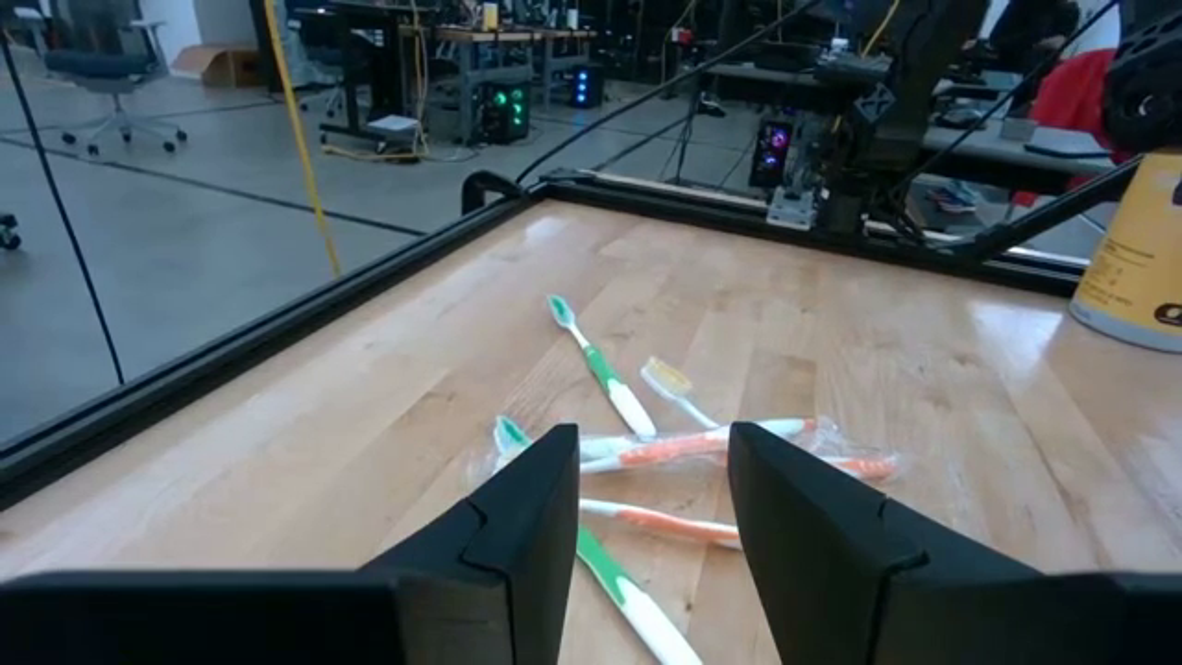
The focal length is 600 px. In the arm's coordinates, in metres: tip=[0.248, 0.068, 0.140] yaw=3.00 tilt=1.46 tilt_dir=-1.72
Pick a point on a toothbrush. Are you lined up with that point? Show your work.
Toothbrush: at (625, 403)
Where the gripper would land if it went straight down: below the image
Offset right in the image ≈ 0.019 m
Offset up in the image ≈ 0.233 m
Image right, in the arm's axes = (cos(yaw), sin(yaw)) = (cos(3.00), sin(3.00)) = (-0.990, 0.141)
Image up, in the arm's axes = (-sin(yaw), cos(yaw)) = (-0.141, -0.990)
Move = offset right × image right + offset up × image up = 0.019 × (-0.990, 0.141) + 0.233 × (-0.141, -0.990) = (-0.052, -0.228) m
Target = tip + move = (0.248, 0.068) + (-0.052, -0.228) = (0.196, -0.160) m
Distance to move = √((-0.052)² + (-0.228)²) = 0.234 m
Lined up (within 0.02 m)? 0.234 ≥ 0.02, so no
